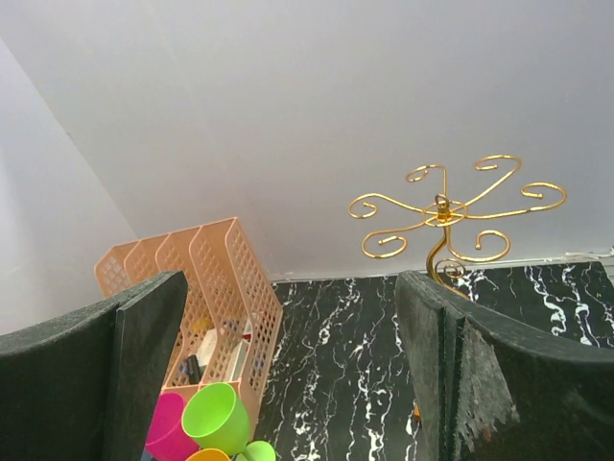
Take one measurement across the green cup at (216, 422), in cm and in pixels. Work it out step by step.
True size ≈ 8.0 cm
Edge pixels: (191, 437), (244, 407)
Size in the image = √((244 − 191)² + (437 − 407)²) = 61 px
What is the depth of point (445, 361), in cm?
10.4
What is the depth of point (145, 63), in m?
0.798
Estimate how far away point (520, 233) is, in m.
0.788
